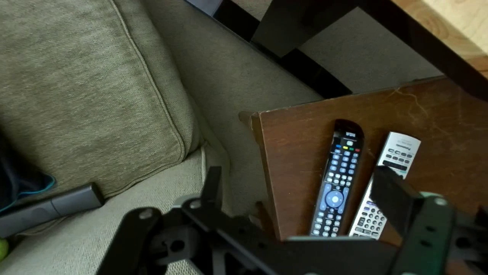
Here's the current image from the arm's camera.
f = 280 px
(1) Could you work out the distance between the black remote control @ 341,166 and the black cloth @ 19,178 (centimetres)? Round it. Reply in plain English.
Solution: 53 cm or so.
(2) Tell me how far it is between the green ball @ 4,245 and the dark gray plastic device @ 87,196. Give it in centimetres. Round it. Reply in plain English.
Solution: Straight line: 18 cm.
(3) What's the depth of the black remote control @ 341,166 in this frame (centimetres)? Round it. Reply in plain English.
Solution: It's about 41 cm away.
